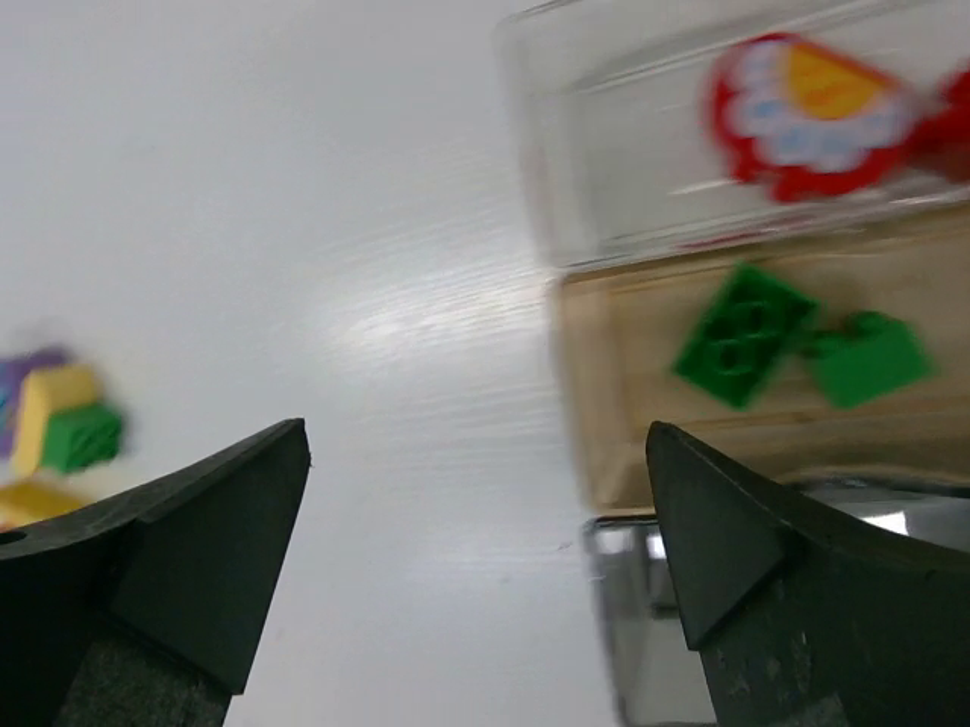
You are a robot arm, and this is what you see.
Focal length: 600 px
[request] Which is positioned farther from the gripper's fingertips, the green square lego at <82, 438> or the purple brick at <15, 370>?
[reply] The purple brick.
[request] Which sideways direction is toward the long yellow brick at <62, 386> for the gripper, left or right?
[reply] Left.
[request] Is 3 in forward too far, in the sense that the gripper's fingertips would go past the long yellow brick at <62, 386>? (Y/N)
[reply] N.
